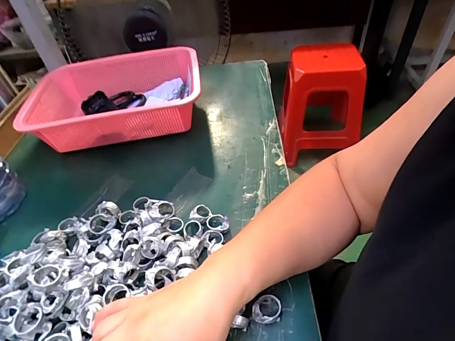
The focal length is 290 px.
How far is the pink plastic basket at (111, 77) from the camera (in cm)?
53.3
